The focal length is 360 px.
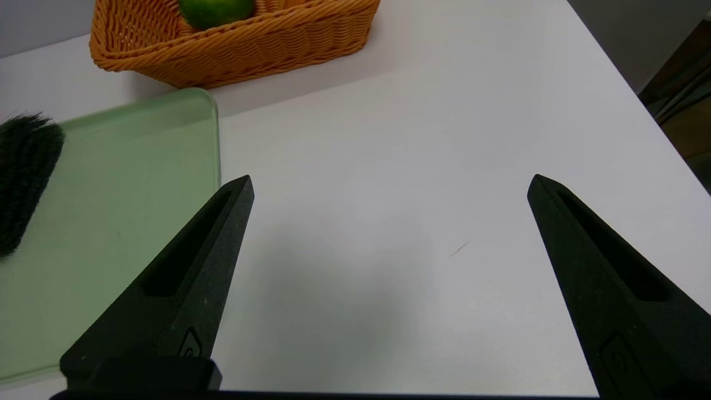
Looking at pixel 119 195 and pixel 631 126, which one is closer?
pixel 631 126

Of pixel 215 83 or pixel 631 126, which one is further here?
pixel 215 83

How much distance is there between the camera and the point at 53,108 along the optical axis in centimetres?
43.3

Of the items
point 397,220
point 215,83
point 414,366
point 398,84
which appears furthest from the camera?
point 215,83

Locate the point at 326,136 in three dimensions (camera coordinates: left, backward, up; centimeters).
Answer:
(3.2, -36.1, 6.6)

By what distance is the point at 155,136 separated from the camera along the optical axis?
0.388 m

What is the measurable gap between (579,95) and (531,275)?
0.617 feet

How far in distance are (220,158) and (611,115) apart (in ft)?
1.236

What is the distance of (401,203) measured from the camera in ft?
1.049

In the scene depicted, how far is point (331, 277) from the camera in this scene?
0.300 meters

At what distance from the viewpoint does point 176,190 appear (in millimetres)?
355

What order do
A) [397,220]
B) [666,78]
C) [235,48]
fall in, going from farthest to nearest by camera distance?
[666,78]
[235,48]
[397,220]

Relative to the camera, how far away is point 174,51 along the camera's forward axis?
1.046ft

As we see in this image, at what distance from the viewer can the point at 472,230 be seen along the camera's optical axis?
0.300 m

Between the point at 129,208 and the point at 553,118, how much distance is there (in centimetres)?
41.9

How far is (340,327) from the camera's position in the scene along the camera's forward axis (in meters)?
0.282

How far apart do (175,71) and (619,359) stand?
1.340 ft

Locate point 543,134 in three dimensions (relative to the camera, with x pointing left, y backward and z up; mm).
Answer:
(-170, -330, 62)

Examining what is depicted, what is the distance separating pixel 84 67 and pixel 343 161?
0.379 metres

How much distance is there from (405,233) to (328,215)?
7.0cm

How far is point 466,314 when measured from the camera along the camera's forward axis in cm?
27.4

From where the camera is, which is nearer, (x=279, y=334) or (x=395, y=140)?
(x=279, y=334)

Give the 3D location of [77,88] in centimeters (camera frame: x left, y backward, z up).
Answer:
(34.9, -44.3, 14.1)
